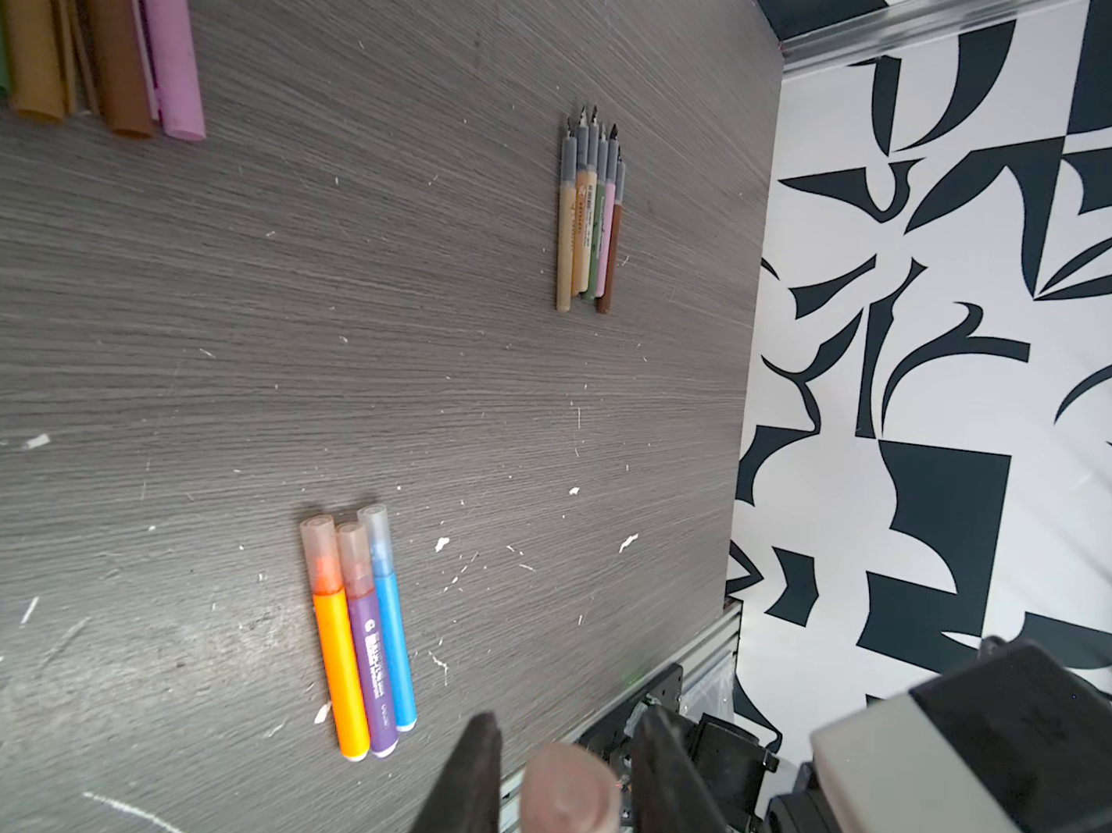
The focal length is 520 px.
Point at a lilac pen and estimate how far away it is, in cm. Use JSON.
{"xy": [364, 606], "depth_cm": 28.1}
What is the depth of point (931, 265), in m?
0.644
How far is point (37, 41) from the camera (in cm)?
16.5
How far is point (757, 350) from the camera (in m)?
0.779
